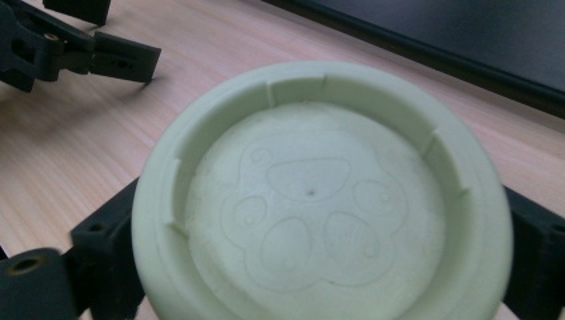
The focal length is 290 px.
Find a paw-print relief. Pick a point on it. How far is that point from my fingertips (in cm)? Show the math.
Where the fingertips would meet: pixel (304, 176), depth ~ 11.2 cm
Paw-print relief: pixel (315, 210), depth ~ 6.2 cm
Forward = object depth - fingertip depth = 6.2 - 11.2 = -5.0 cm
Right of the fingertips ~ -0.2 cm
Down from the fingertips ~ 0.4 cm
Total distance = sqrt(forward**2 + right**2 + down**2) = sqrt((-5.0)**2 + (-0.2)**2 + 0.4**2) = 5.0 cm
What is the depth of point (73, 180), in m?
0.157
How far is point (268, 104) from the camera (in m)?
0.077
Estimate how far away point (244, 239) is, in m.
0.061
